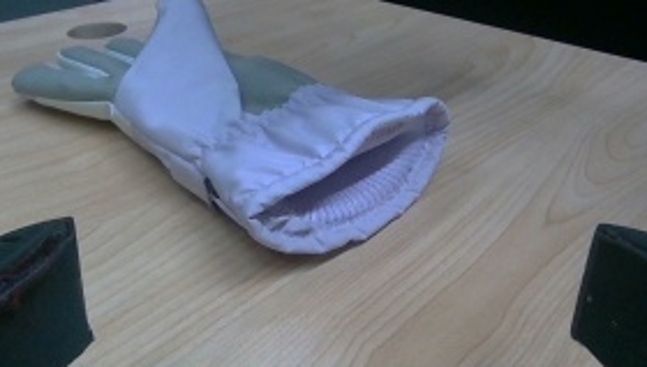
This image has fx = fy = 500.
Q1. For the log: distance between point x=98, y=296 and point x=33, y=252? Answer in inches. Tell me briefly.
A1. From point x=98, y=296 to point x=33, y=252 it is 4.4 in.

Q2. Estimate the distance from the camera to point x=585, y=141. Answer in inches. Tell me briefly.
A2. Point x=585, y=141 lies at roughly 11.1 in from the camera.

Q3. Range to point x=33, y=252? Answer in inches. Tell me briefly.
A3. The scene depth at point x=33, y=252 is 2.7 in.

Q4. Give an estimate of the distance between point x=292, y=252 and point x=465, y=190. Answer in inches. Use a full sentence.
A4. A straight line from point x=292, y=252 to point x=465, y=190 would be 3.9 in long.

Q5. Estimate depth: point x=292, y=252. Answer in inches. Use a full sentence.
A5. From the viewpoint of this photo, point x=292, y=252 is 7.2 in away.

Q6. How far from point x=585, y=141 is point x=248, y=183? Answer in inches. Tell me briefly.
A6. Point x=248, y=183 and point x=585, y=141 sit about 7.7 in from each other.

